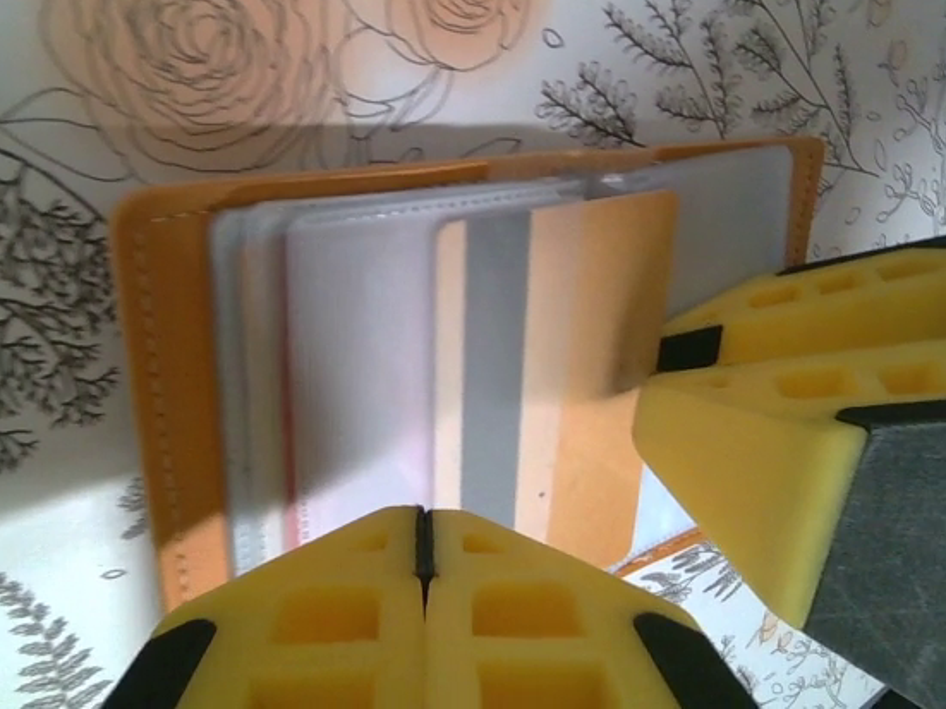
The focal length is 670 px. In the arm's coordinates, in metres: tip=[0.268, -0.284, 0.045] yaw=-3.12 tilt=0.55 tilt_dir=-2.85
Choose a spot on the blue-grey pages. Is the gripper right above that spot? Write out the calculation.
Blue-grey pages: pixel (363, 349)
Going straight down, the gripper lands at: (363, 478)
Offset right in the picture ≈ 0.000 m
Offset up in the picture ≈ 0.023 m
Picture right, in the arm's axes = (cos(yaw), sin(yaw)) = (cos(-3.12), sin(-3.12)) = (-1.000, -0.022)
Picture up, in the arm's axes = (-sin(yaw), cos(yaw)) = (0.022, -1.000)
Move = offset right * picture right + offset up * picture up = 0.000 * (-1.000, -0.022) + 0.023 * (0.022, -1.000) = (0.001, -0.023) m
New position = tip + move = (0.268, -0.284) + (0.001, -0.023) = (0.269, -0.307) m
Distance to move = sqrt(0.001^2 + (-0.023)^2) = 0.023 m
Lined up (within 0.02 m)? 0.023 >= 0.02, so no
